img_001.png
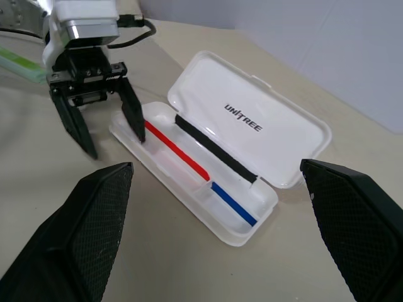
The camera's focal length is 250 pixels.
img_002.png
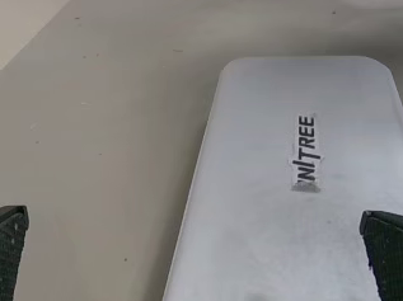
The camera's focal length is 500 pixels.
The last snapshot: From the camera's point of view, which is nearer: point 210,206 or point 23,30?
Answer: Point 210,206.
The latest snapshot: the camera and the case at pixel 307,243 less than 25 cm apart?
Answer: Yep.
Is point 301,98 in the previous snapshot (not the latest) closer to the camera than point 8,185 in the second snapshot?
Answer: Nope.
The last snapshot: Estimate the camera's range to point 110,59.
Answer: 34.2 cm.
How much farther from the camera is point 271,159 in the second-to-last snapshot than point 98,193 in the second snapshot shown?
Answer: 4.3 cm.
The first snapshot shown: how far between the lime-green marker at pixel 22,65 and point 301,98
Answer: 52.1 cm.
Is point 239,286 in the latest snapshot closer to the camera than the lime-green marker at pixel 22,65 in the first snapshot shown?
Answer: Yep.
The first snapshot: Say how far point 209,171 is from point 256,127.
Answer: 7.1 cm.
